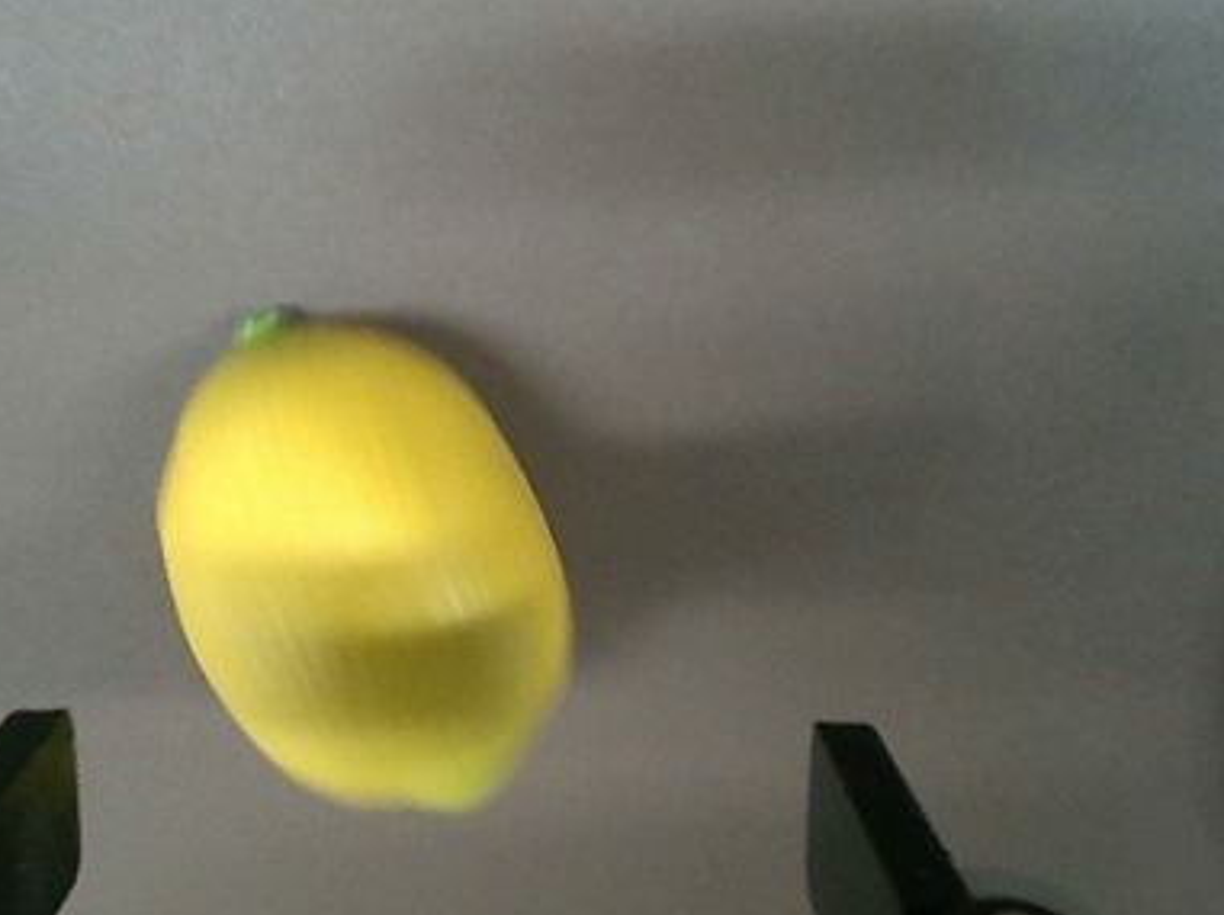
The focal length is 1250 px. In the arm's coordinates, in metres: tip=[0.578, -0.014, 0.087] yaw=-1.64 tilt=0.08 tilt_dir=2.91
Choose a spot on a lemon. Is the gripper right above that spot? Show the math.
Lemon: pixel (361, 553)
Spot straight below the gripper: (464, 647)
Error right in the picture: about -0.016 m
Error up in the picture: about 0.017 m
Picture right, in the arm's axes = (cos(yaw), sin(yaw)) = (cos(-1.64), sin(-1.64)) = (-0.069, -0.998)
Picture up, in the arm's axes = (-sin(yaw), cos(yaw)) = (0.998, -0.069)
Move = error right * picture right + error up * picture up = -0.016 * (-0.069, -0.998) + 0.017 * (0.998, -0.069) = (0.018, 0.015) m
Target = tip + move = (0.578, -0.014) + (0.018, 0.015) = (0.596, 0.001) m
Length of the move = sqrt(0.018^2 + 0.015^2) = 0.023 m
Lined up (within 0.02 m)? 0.023 >= 0.02, so no
